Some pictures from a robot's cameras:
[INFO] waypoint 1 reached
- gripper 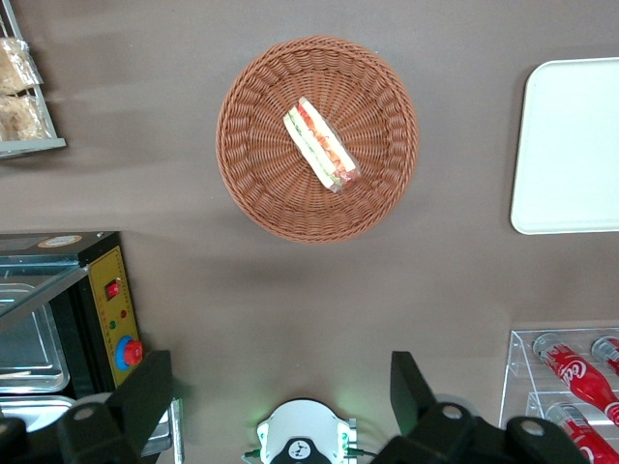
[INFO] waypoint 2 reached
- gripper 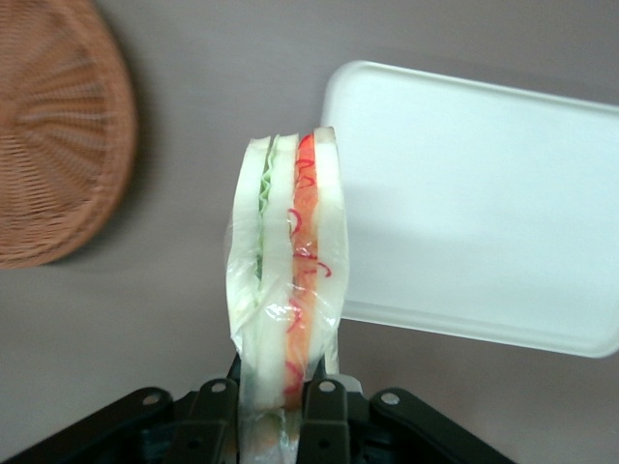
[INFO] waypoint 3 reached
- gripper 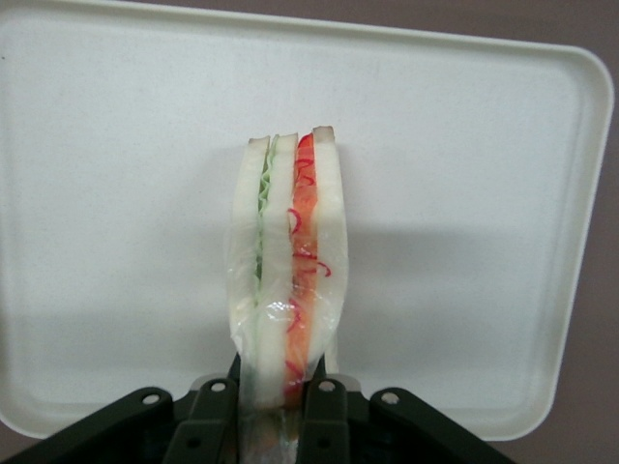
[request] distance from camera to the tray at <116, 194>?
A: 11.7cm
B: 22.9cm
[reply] B: 22.9cm
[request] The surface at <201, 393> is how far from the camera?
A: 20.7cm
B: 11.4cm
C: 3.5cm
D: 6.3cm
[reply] B: 11.4cm
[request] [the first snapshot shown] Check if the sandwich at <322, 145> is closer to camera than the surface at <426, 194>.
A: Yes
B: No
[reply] A: Yes
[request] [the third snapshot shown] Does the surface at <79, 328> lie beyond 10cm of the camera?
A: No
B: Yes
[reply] B: Yes
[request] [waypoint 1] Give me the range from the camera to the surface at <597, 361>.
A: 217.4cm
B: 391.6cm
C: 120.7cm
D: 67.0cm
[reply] D: 67.0cm
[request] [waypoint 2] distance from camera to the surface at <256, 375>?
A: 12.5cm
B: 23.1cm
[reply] A: 12.5cm
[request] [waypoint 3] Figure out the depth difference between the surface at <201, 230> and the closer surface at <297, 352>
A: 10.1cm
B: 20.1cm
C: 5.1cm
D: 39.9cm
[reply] A: 10.1cm
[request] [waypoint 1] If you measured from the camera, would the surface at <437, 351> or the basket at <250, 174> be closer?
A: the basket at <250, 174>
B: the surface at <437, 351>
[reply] A: the basket at <250, 174>
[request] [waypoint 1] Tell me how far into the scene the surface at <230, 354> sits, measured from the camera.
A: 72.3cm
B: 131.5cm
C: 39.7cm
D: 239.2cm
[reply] A: 72.3cm
